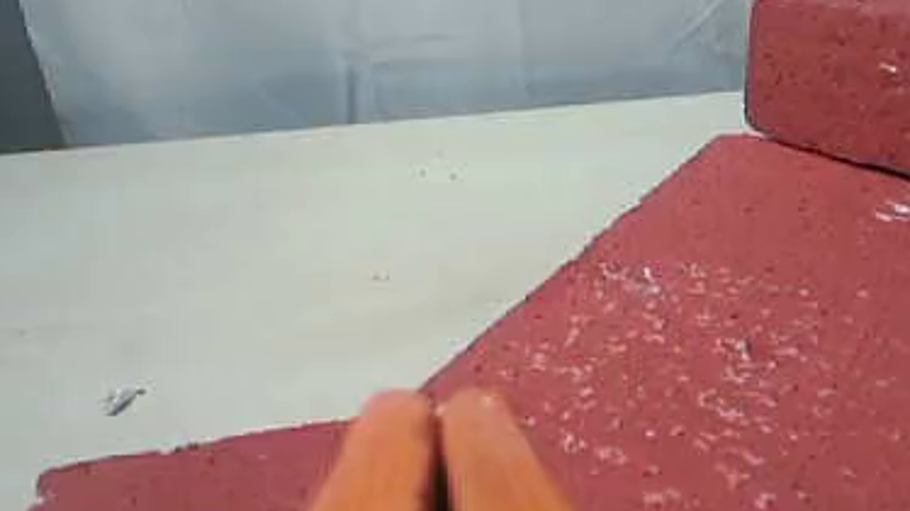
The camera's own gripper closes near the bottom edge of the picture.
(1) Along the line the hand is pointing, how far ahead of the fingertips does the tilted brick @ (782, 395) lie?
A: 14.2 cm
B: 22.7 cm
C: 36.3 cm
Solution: A
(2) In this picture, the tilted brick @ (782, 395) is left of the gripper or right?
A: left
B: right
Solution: B
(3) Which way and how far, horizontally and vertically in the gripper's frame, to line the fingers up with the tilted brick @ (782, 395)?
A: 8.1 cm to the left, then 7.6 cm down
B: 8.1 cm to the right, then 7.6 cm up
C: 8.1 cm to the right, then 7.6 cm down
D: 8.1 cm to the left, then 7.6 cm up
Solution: C
